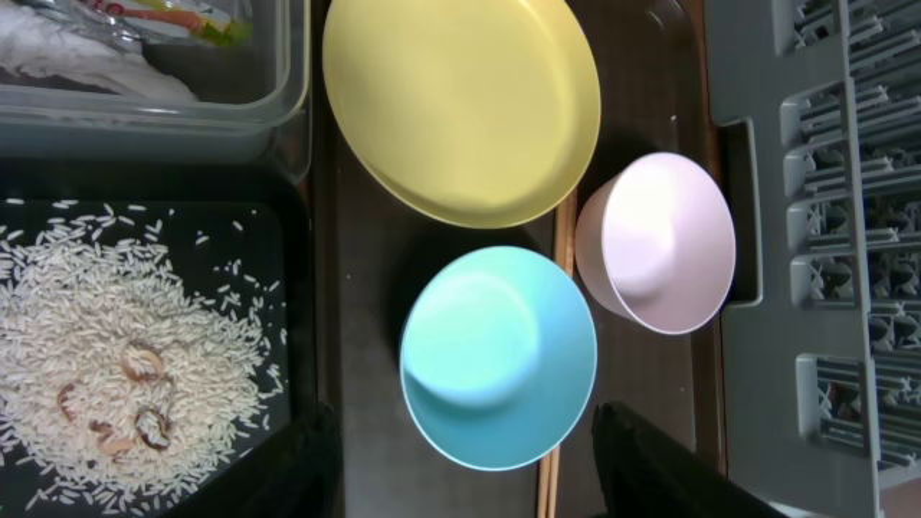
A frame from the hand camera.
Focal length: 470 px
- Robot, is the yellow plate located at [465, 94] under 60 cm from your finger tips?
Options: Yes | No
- Yes
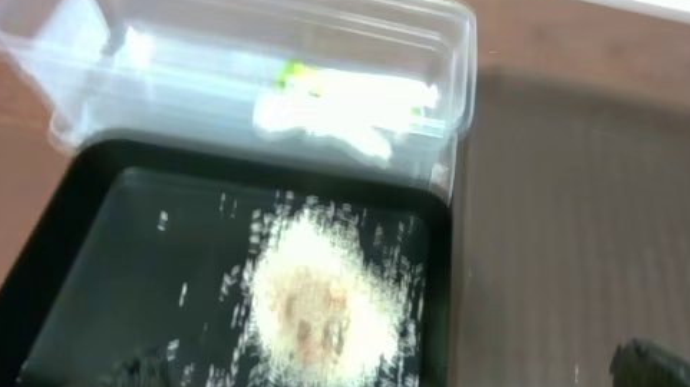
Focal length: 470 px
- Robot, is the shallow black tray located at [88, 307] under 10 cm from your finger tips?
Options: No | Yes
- No
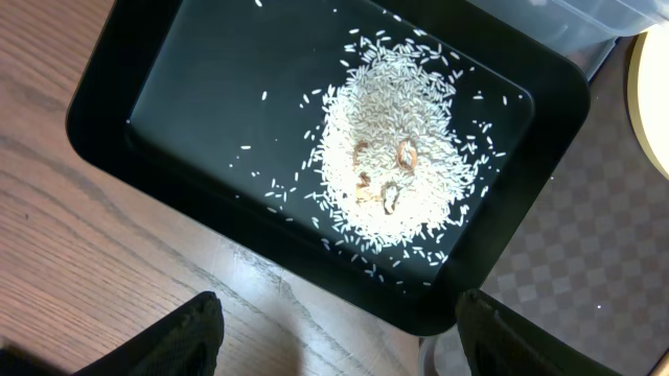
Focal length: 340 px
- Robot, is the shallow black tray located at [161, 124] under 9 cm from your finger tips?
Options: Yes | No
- No
